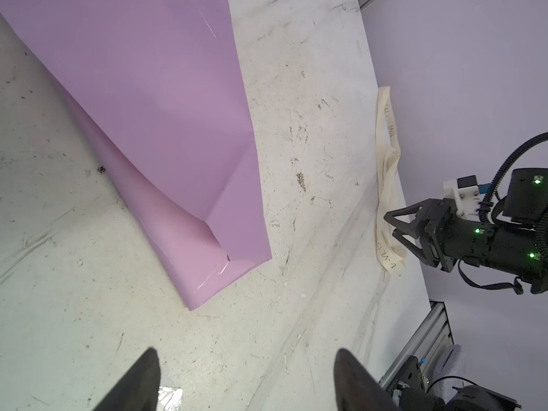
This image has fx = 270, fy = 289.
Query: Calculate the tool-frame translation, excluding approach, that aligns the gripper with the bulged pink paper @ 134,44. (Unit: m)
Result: 0.082 to the left / 0.104 up
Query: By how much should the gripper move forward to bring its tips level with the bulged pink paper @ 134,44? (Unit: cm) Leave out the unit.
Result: 16.8
